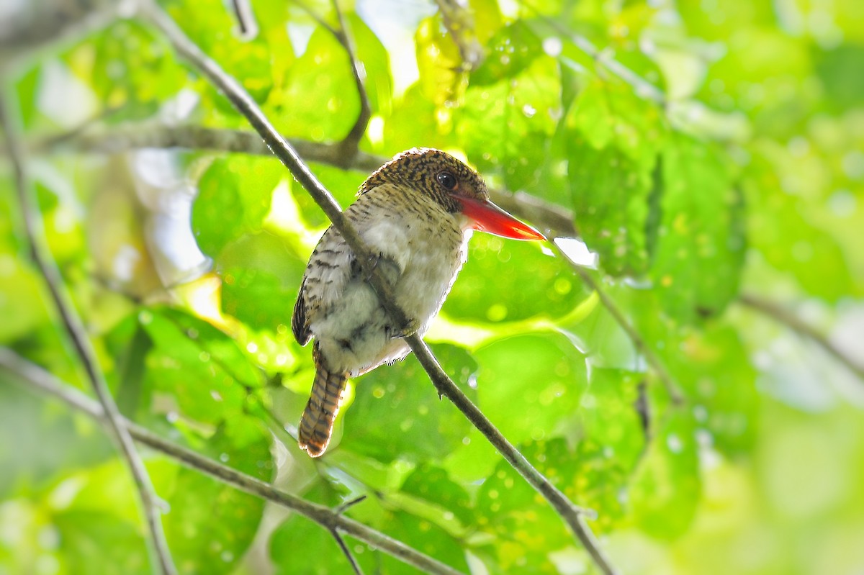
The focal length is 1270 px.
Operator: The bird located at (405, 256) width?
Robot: 6.8 centimeters
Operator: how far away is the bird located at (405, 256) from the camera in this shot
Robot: 63.5 centimeters
